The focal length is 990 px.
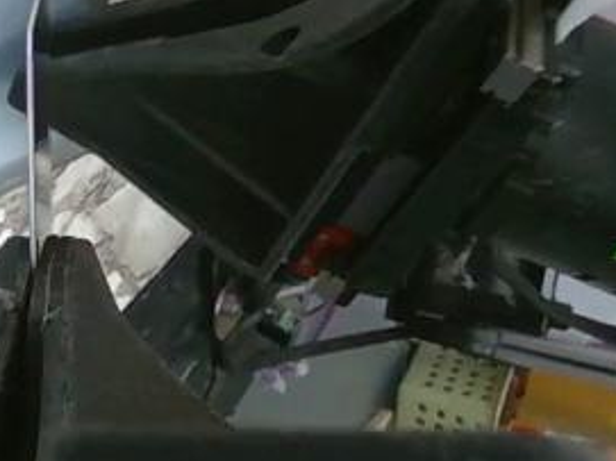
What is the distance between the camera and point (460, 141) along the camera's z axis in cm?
20.1

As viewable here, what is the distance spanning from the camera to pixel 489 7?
18.7 centimetres

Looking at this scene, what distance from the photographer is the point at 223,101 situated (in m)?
0.23

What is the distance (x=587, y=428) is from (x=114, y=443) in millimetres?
1018

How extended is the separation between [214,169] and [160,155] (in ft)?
0.05

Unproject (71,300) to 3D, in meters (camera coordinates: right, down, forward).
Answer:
(-0.027, 0.008, 0.109)

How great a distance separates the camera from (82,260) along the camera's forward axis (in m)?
0.13

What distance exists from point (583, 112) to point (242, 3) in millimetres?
79

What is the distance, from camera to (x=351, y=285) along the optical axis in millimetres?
238

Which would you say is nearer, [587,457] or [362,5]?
[587,457]

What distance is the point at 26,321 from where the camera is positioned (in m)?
0.10

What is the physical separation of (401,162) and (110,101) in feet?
0.24

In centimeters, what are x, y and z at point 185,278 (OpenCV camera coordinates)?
(-5.9, 2.2, 46.3)

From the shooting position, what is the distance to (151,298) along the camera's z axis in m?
0.43

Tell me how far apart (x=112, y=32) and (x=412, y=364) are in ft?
2.37

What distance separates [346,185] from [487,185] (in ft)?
0.10

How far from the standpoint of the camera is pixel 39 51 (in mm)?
248

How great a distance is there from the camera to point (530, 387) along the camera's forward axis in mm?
988

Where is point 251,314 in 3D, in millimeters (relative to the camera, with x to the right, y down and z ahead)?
(-32, 43, 524)
